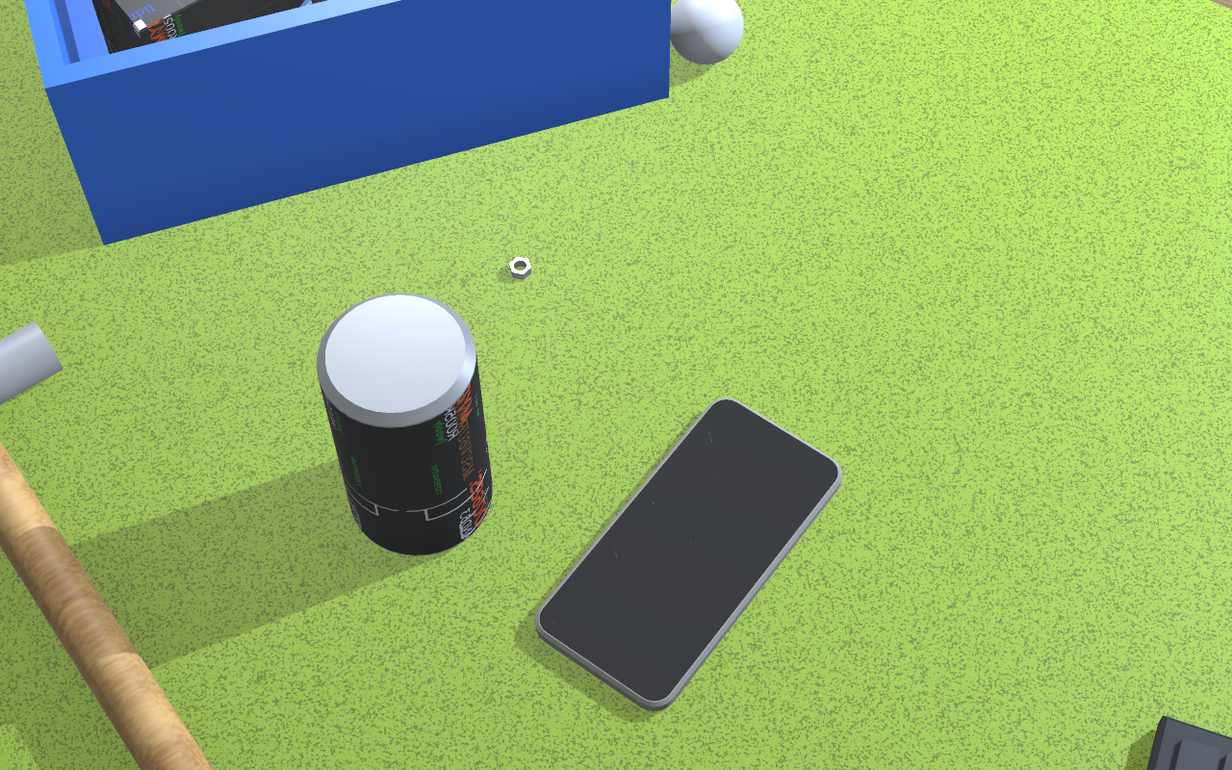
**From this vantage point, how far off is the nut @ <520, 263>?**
about 100.4 cm

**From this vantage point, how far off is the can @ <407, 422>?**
about 81.9 cm

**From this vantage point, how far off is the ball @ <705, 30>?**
about 104.3 cm

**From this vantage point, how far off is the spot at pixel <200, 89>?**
about 94.6 cm

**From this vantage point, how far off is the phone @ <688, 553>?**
about 91.1 cm

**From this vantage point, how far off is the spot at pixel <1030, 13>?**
about 109.2 cm

